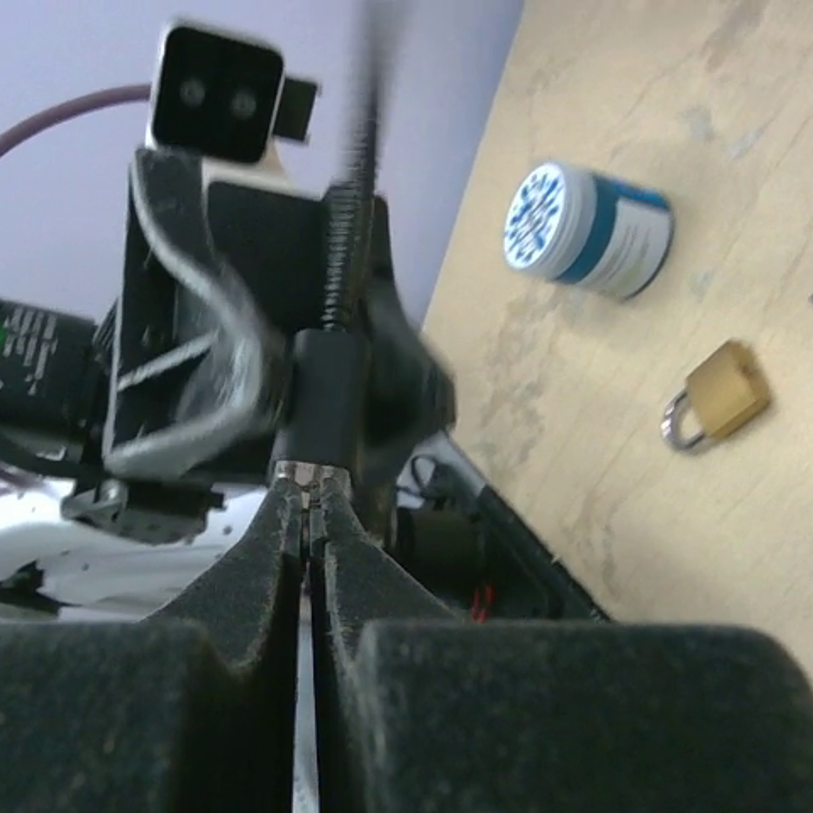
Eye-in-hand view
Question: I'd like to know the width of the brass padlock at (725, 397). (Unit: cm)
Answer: About 3.5cm

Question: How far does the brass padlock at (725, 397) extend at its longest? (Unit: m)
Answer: About 0.057m

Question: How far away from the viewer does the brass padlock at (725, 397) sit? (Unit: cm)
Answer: About 33.5cm

